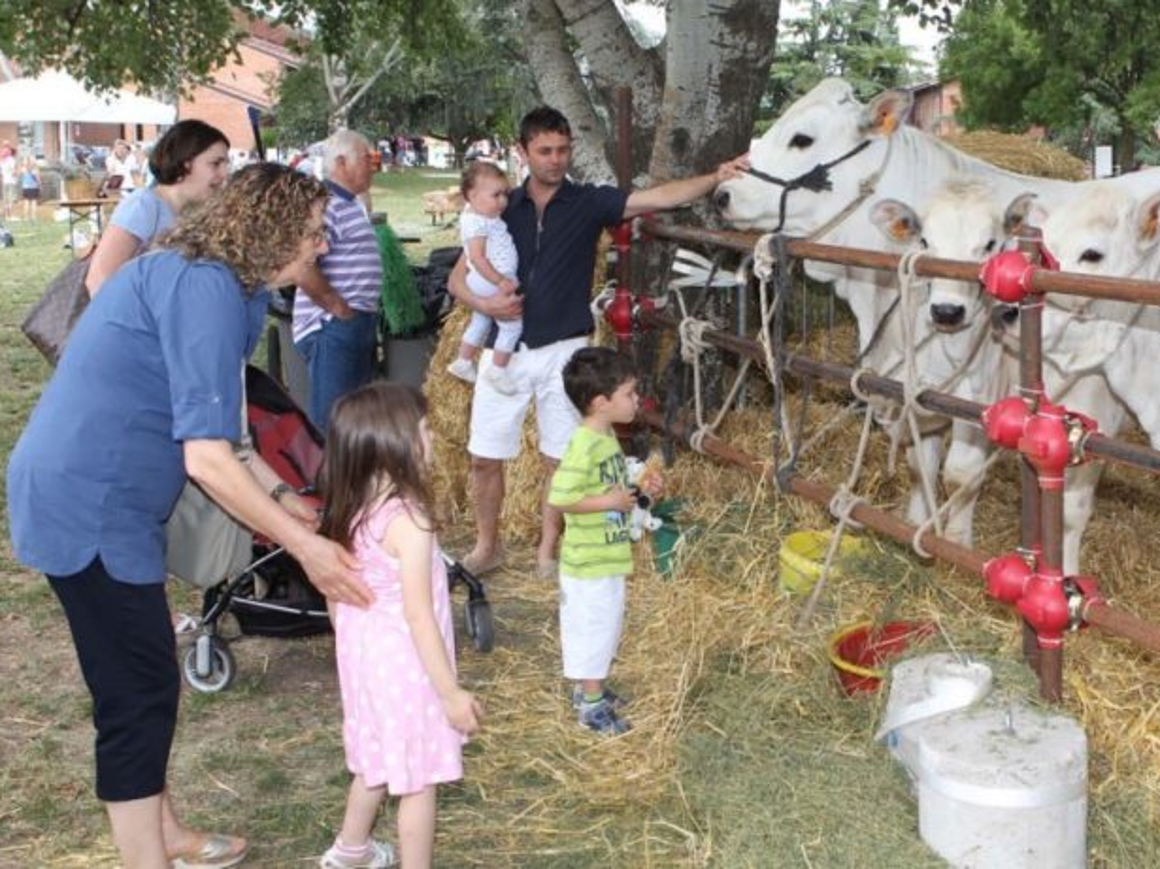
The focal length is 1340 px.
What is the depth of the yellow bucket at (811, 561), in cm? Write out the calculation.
Edge pixels: (780, 585), (865, 540)
Physical size ≈ 35.7 cm
Size in pixels = √((865 - 780)² + (585 - 540)²) = 96 px
Distance = focal length · physical size / size in pixels = 1340 · 35.7 / 96 = 498.3 cm
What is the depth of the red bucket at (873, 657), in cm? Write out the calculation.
Edge pixels: (921, 620), (848, 694)
Physical size ≈ 32.4 cm
Size in pixels = √((921 - 848)² + (694 - 620)²) = 104 px
Distance = focal length · physical size / size in pixels = 1340 · 32.4 / 104 = 417.5 cm
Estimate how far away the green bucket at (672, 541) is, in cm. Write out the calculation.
Edge pixels: (669, 498), (669, 576)
Physical size ≈ 32.3 cm
Size in pixels = 576 - 498 = 78 px
Distance = focal length · physical size / size in pixels = 1340 · 32.3 / 78 = 554.9 cm
